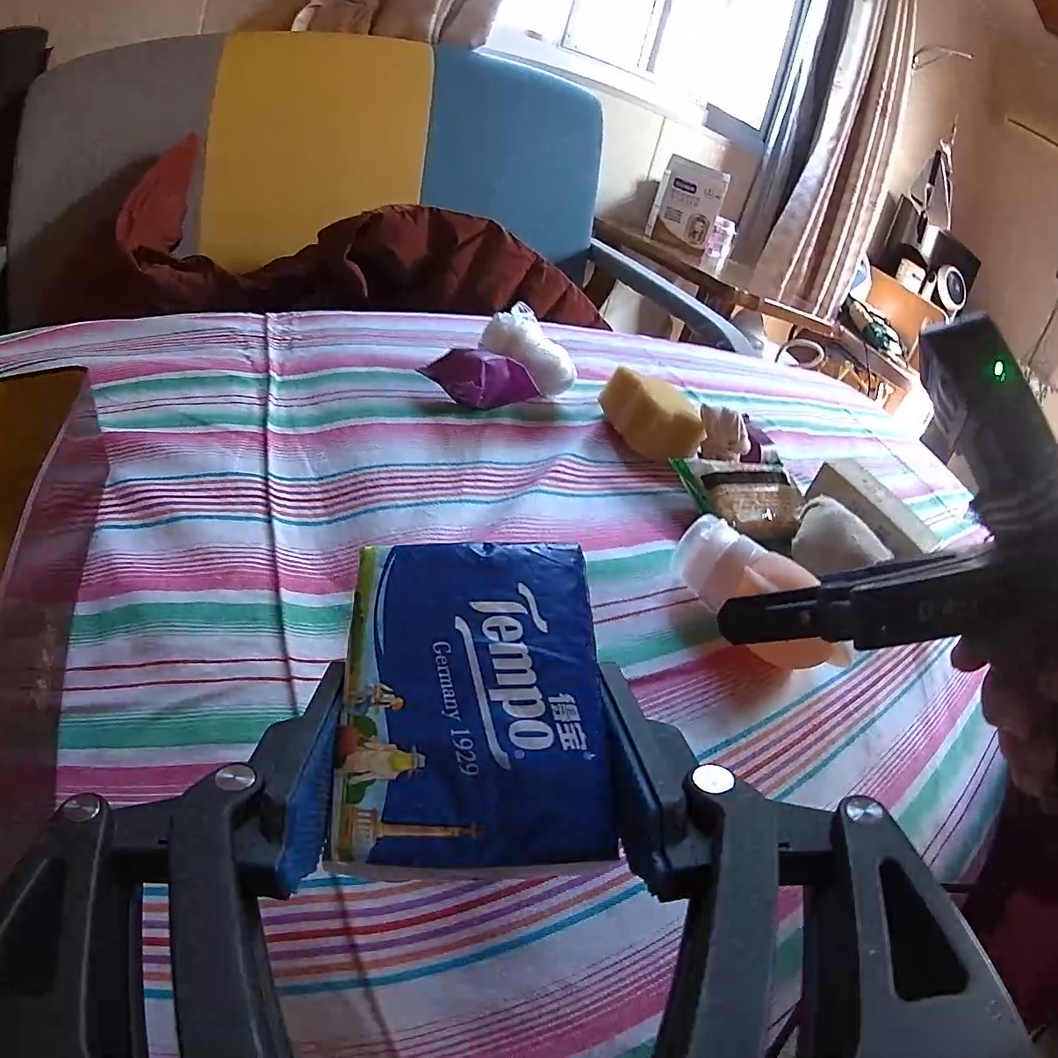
Operator: Between saying the striped cloth located at (266, 445) is on the photo's right and saying it is on the photo's left, which is accurate, the second or the first?
Robot: the second
Operator: If every pixel's x were replaced by width minus x, which side would the striped cloth located at (266, 445) land on, right or left?
Robot: right
